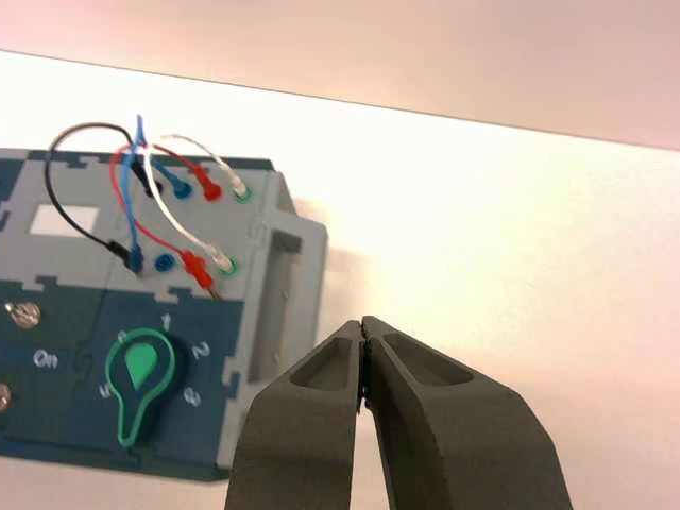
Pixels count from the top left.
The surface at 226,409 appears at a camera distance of 270 mm.
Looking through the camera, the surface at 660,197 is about 388 mm away.
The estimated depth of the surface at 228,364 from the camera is 279 mm.
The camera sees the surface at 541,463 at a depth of 70 mm.
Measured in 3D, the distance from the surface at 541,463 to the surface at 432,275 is 314 mm.
